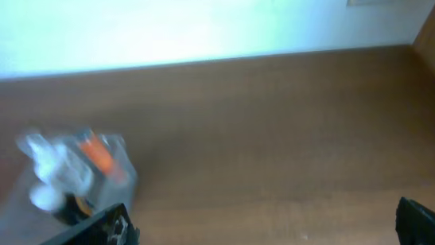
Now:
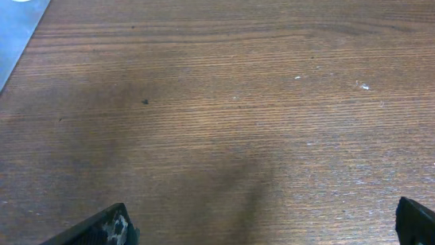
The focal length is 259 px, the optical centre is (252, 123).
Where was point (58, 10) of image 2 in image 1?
[135, 190]
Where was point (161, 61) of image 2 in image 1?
[197, 224]
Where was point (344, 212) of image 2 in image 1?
out of view
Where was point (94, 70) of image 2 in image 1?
[160, 232]
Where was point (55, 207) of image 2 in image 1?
out of view
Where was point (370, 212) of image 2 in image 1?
out of view
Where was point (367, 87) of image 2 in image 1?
[306, 236]
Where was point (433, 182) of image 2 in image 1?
out of view
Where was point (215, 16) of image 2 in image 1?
[224, 191]
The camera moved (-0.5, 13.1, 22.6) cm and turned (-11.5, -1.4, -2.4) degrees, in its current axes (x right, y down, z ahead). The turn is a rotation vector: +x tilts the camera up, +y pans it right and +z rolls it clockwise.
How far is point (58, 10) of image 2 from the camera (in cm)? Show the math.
Match in image 1: (135, 190)
Lens distortion: small
With the camera's turn undone = (135, 190) rotated by (11.5, 1.4, 2.4) degrees = (144, 132)
Disparity in y = 132 − 10 = 122 px
Pixels from centre = 132 − 123 = 9 px
Depth = (focal length × move down − pixels from centre × move ahead) ÷ disparity = (259 × 13.1 − 9 × 22.6) ÷ 122 = (3392.9 − 203.4) ÷ 122 = 3189.5 ÷ 122 = 26.1 cm
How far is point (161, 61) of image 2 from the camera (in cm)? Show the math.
Match in image 1: (197, 224)
Lens distortion: small
With the camera's turn undone = (197, 224) rotated by (11.5, 1.4, 2.4) degrees = (203, 165)
Disparity in y = 165 − 61 = 104 px
Pixels from centre = 165 − 123 = 42 px
Depth = (focal length × move down − pixels from centre × move ahead) ÷ disparity = (259 × 13.1 − 42 × 22.6) ÷ 104 = (3392.9 − 949.2) ÷ 104 = 2443.7 ÷ 104 = 23.5 cm
